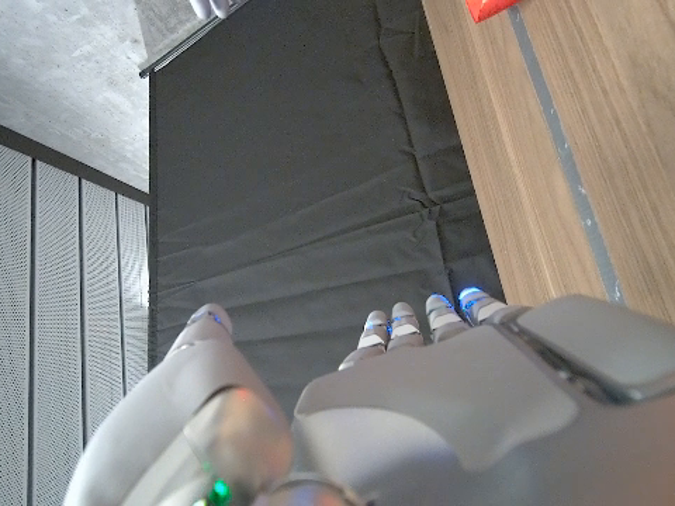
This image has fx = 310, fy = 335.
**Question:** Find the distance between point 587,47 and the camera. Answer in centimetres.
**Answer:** 21.6 cm

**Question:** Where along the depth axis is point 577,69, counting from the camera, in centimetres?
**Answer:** 22.9 cm

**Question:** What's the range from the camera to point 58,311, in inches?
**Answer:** 46.7 in

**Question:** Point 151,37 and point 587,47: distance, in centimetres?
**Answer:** 122.0 cm

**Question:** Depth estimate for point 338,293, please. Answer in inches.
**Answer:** 26.7 in

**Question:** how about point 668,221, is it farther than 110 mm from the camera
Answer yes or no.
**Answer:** yes

